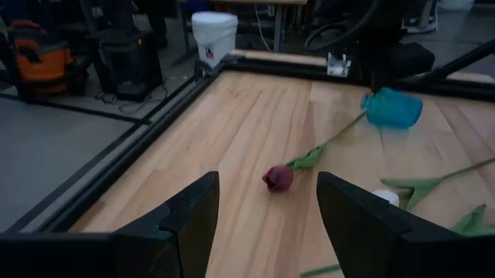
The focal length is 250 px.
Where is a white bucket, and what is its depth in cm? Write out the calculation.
Location: (213, 24)
Edges: (195, 39), (234, 39)
Apparent span = 234 - 195 = 39 px
True span: about 38.1 cm
Distance = focal length * true span / apparent span = 250 * 38.1 / 39 = 244.2 cm
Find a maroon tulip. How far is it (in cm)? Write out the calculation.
Location: (279, 176)
Edges: (262, 178), (292, 178)
Apparent span = 292 - 262 = 30 px
True span: about 4.1 cm
Distance = focal length * true span / apparent span = 250 * 4.1 / 30 = 34.2 cm
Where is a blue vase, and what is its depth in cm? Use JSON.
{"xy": [394, 108], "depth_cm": 45.4}
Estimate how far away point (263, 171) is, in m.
0.383
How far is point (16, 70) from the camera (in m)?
2.084
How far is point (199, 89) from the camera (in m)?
0.585
